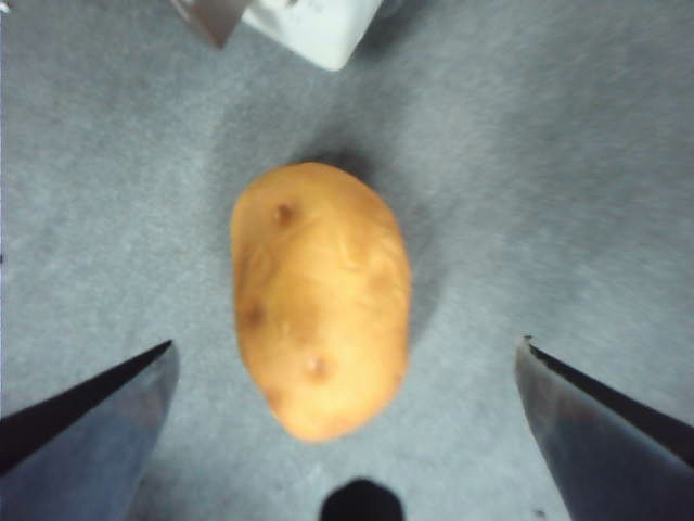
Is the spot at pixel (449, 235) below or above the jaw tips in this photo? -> above
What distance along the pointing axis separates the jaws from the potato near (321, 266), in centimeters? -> 1.8 centimeters
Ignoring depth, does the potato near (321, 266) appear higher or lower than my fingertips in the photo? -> higher
